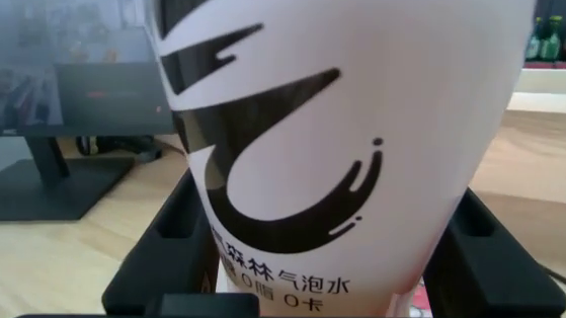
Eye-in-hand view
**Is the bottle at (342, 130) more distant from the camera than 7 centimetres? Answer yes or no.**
No

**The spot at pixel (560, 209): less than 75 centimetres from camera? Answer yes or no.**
Yes

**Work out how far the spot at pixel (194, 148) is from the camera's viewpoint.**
Roughly 6.4 centimetres from the viewpoint.

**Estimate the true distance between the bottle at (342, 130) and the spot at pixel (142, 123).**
The distance is about 47.6 centimetres.

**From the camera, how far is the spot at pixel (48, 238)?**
Close to 44.3 centimetres.

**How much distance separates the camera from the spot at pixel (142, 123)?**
Maybe 47.7 centimetres.

